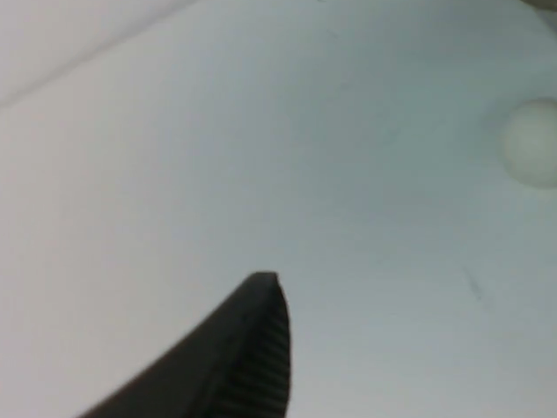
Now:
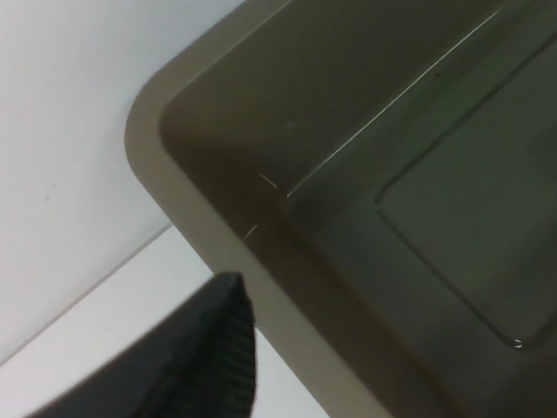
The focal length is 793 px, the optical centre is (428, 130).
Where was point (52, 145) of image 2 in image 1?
out of view
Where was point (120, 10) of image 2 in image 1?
out of view
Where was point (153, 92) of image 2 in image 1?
out of view
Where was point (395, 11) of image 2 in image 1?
out of view
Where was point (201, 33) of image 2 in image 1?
out of view
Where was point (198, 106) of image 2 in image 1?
out of view
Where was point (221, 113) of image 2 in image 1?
out of view
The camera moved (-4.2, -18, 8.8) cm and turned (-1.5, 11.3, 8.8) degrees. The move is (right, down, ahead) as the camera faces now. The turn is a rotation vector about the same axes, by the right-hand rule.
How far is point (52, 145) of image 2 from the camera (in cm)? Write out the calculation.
Same point in image 1: out of view, so can't triangulate
Estimated depth ≈ 31.9 cm
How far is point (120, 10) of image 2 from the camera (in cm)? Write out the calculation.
Same point in image 1: out of view, so can't triangulate
Estimated depth ≈ 29.6 cm
